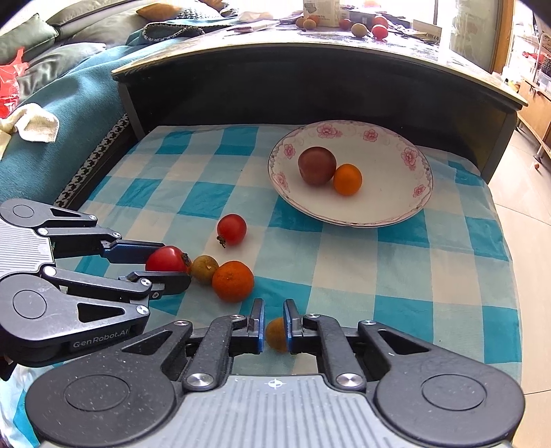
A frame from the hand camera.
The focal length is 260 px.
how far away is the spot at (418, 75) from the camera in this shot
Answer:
21.8 centimeters
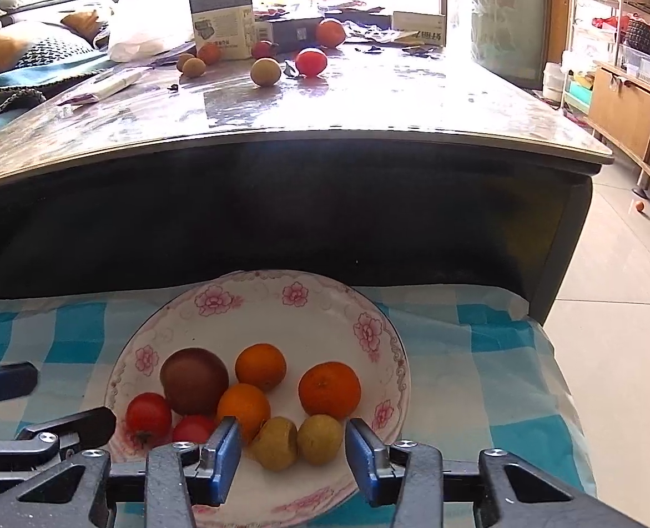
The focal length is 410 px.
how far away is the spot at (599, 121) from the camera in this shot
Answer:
130.2 centimeters
